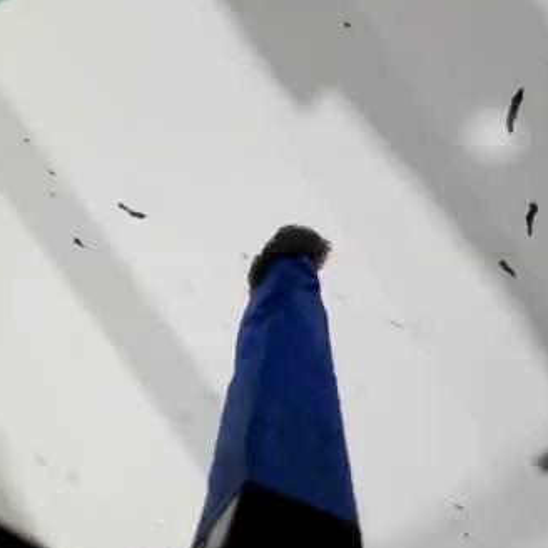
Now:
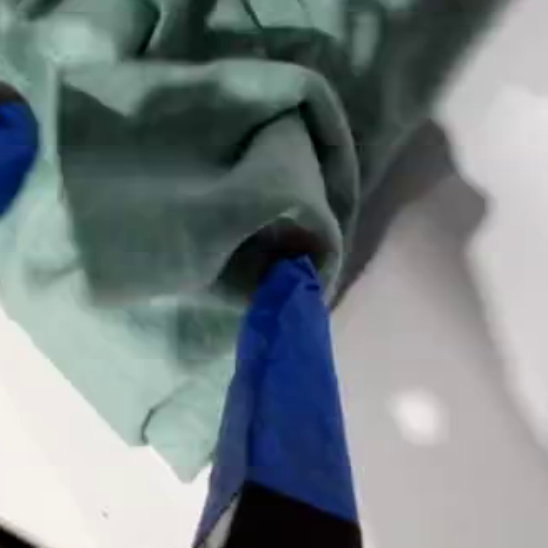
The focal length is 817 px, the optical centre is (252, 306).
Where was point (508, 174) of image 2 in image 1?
out of view
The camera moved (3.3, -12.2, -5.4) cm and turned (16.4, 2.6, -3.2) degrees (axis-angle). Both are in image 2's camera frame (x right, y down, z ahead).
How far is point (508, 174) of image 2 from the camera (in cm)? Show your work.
Match in image 1: out of view, so can't triangulate
Estimated depth ≈ 19.2 cm
